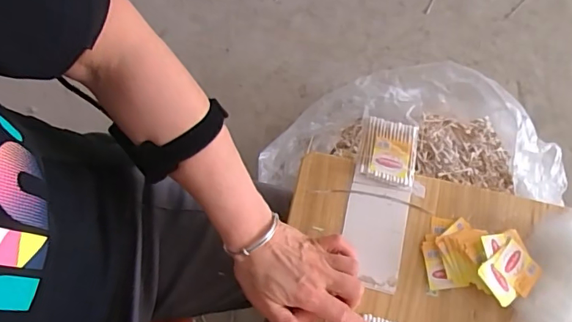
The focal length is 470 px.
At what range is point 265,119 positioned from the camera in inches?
41.92

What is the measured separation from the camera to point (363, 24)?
3.862 feet

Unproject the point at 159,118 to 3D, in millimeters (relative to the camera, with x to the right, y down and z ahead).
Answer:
(-99, -33, 367)

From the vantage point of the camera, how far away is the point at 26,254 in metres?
0.270

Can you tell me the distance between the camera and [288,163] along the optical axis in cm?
91.1

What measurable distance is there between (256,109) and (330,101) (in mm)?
209

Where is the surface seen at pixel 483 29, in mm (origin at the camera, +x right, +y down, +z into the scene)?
(484, -321, 1150)

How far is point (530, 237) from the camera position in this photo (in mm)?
469

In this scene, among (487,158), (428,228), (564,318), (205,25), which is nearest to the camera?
(564,318)

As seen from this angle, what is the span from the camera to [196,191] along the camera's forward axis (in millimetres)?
404

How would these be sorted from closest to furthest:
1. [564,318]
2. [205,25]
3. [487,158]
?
[564,318], [487,158], [205,25]

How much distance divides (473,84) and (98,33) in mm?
715

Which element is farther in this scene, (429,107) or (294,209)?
(429,107)

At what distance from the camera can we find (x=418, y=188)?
48.9 cm

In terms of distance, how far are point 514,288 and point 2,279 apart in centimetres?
41.1

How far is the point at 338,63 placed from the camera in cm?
112.5

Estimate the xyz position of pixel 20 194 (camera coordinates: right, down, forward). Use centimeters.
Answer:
(-15.4, 2.0, 27.2)

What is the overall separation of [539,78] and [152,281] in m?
1.002

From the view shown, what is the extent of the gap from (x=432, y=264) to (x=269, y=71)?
0.756 meters

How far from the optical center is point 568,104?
1.044 metres

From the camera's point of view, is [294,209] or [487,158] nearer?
[294,209]

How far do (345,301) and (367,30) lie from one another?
0.882 m

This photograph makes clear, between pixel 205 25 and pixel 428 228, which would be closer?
pixel 428 228
